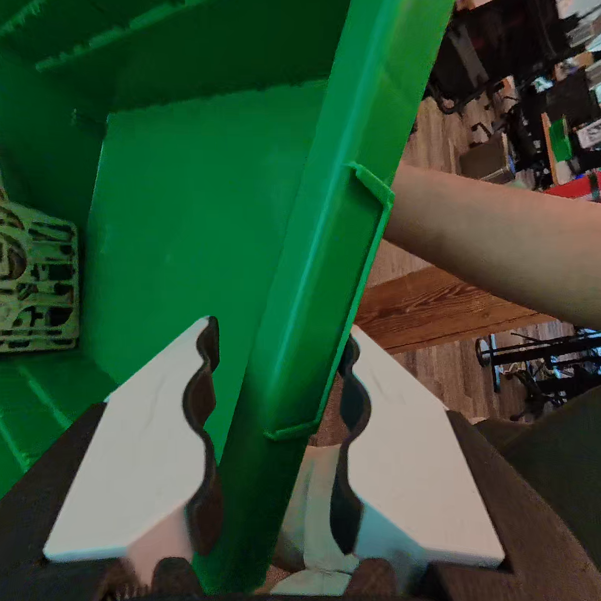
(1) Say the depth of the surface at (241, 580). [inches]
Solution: around 4.6 in
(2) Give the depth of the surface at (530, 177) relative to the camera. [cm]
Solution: around 459.5 cm
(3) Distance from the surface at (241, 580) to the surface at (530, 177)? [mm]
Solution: around 5278 mm
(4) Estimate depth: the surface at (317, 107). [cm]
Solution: around 17.4 cm
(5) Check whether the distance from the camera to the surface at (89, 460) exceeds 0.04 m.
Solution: yes
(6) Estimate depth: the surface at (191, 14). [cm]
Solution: around 17.6 cm
